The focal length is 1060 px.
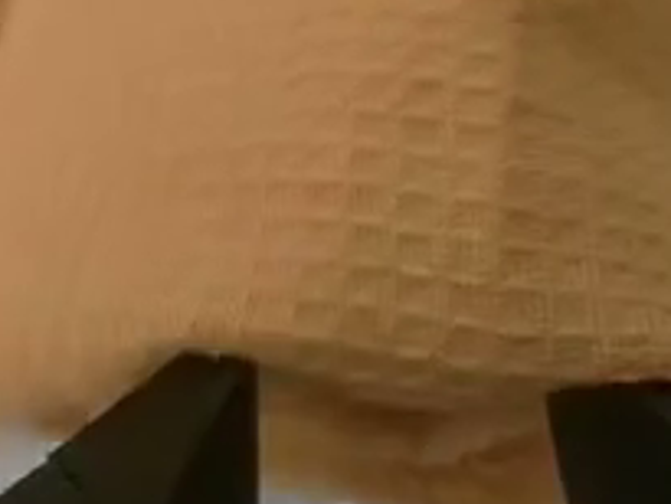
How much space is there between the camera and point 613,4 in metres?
0.12

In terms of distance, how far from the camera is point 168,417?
8.1 cm

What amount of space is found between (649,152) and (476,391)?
0.04m

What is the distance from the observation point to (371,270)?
0.346ft

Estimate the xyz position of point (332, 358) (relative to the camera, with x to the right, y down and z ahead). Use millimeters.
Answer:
(0, 10, 105)

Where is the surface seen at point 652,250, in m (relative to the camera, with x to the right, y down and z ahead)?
(0.033, 0.000, 0.110)

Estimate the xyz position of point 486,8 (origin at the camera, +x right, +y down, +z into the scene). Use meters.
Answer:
(0.016, -0.027, 0.115)

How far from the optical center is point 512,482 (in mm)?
129

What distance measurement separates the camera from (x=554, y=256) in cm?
10.6

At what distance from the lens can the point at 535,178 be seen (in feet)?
0.35

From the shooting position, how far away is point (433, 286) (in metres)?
0.10

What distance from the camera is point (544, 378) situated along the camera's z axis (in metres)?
0.10

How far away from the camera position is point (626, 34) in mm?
124
